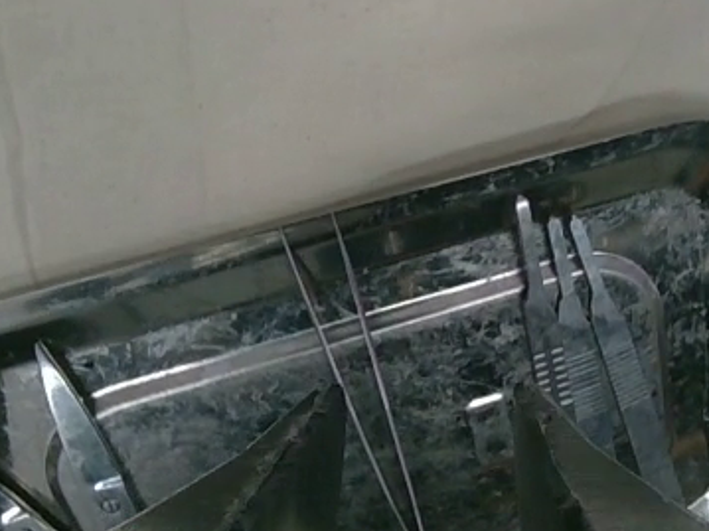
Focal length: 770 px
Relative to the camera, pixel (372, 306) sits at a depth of 20.0 cm.
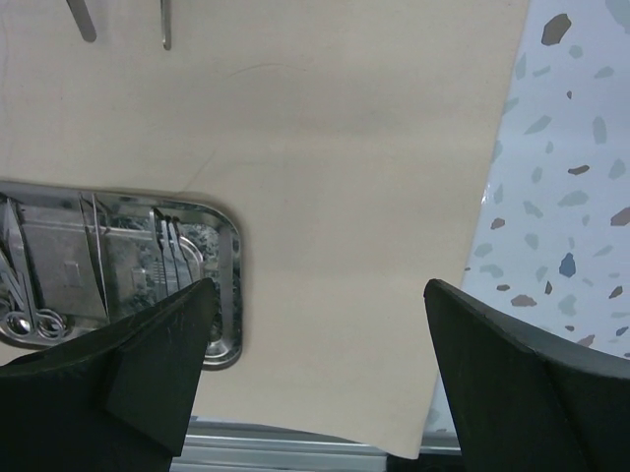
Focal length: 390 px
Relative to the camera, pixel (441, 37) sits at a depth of 24.5 cm.
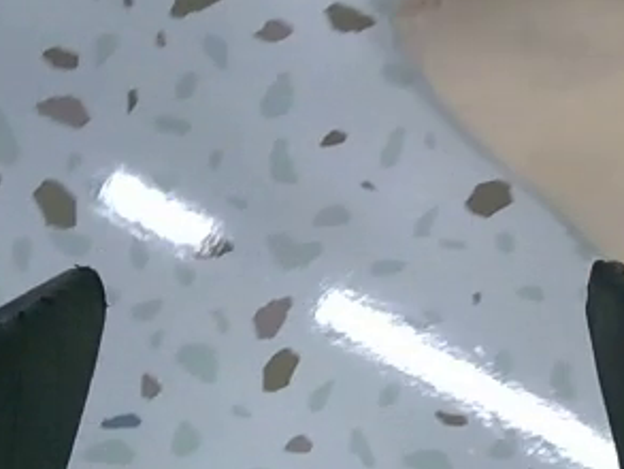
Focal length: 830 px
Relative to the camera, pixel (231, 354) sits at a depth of 35.4 cm.
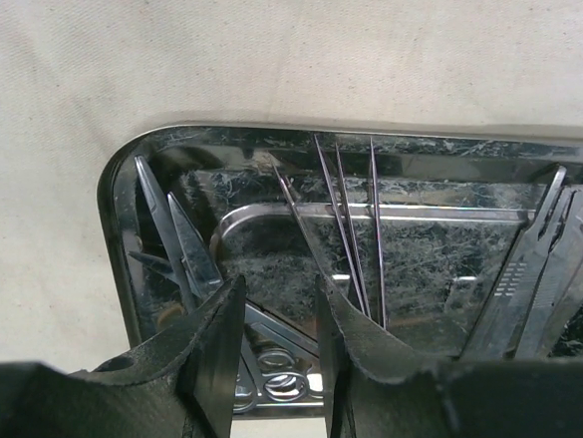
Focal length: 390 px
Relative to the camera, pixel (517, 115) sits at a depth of 13.7 cm.
